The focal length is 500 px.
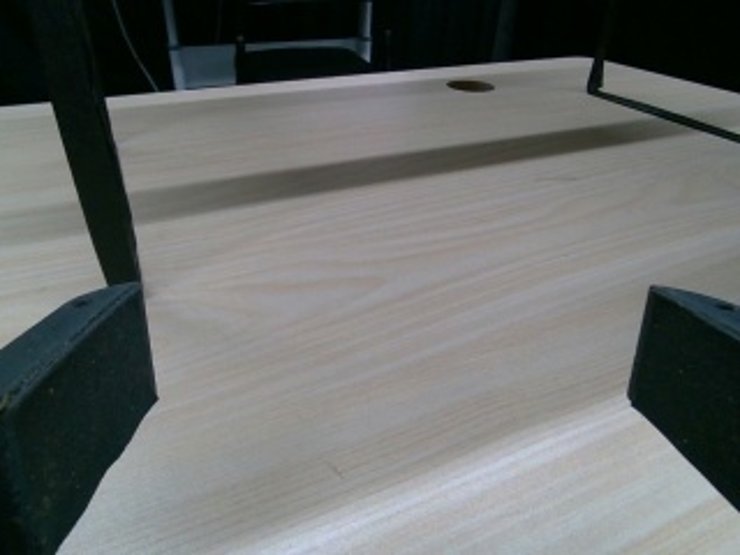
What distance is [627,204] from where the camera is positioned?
1.003 ft

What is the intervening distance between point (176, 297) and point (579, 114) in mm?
395

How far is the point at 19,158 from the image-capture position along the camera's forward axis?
32.6 cm

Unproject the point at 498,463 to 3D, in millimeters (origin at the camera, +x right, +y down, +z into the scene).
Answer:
(38, 56, 152)

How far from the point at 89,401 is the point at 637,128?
0.46 metres

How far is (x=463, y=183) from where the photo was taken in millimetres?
319

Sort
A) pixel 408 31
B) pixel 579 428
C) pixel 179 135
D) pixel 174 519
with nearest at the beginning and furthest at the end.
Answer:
pixel 174 519, pixel 579 428, pixel 179 135, pixel 408 31

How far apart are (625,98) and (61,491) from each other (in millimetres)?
574

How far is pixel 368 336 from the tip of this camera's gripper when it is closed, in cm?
8.3

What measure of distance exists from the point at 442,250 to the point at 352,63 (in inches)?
55.54

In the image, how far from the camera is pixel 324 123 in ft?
1.33

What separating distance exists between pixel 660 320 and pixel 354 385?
115 millimetres

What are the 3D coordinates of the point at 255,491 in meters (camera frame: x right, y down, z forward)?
(-0.032, 0.060, 0.140)

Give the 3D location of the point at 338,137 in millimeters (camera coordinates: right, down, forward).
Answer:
(-24, -106, 380)

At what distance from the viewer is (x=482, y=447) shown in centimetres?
15.7

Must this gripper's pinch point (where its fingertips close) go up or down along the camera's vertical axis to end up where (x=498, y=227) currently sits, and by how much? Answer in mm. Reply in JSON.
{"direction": "up", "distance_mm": 34}

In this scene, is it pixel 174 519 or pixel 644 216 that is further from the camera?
pixel 644 216

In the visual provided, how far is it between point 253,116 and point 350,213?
18.9 cm

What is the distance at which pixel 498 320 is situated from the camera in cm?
20.9

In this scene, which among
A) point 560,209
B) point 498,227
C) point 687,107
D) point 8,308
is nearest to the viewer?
point 8,308

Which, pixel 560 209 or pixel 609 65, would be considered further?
pixel 609 65

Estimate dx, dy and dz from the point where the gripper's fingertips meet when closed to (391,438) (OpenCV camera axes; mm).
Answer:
(3, 43, 43)

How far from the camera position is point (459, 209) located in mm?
291

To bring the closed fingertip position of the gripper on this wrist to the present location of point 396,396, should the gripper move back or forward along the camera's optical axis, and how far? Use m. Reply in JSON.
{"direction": "forward", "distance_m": 0.058}

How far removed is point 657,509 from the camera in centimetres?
14.3

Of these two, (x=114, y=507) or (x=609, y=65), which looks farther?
(x=609, y=65)

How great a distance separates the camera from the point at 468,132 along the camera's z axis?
1.317 feet
